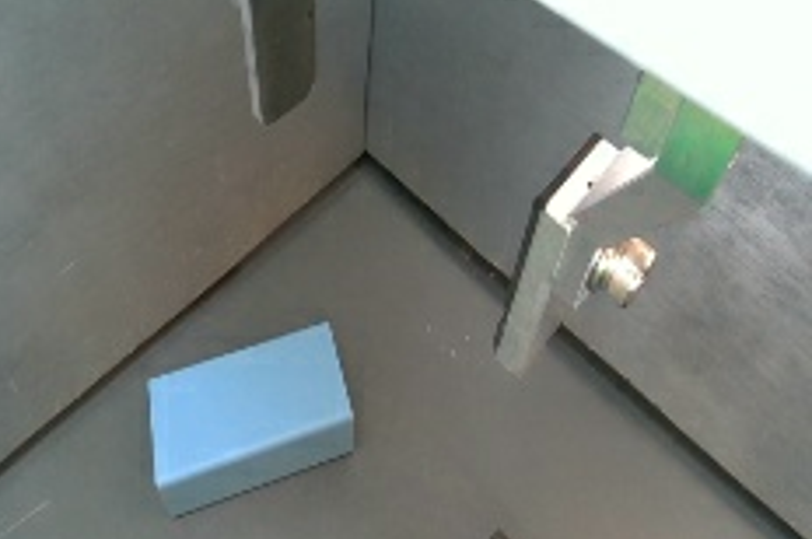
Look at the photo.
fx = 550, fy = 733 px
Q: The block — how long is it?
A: 9.8 centimetres
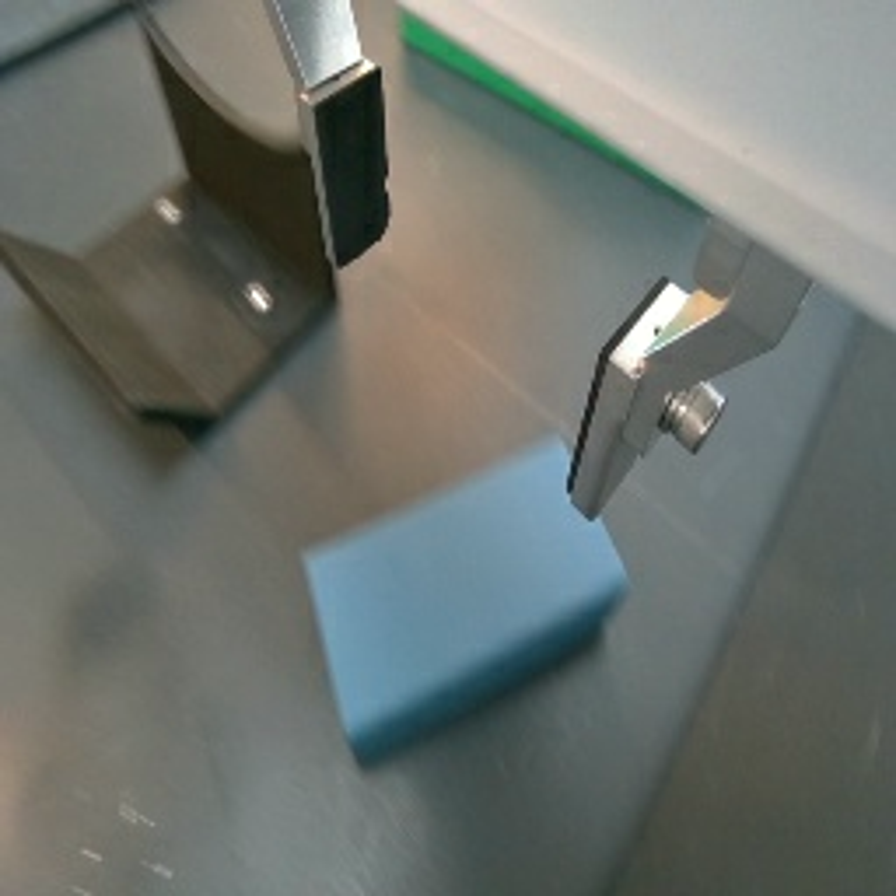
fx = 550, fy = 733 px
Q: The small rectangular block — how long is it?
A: 9.8 centimetres
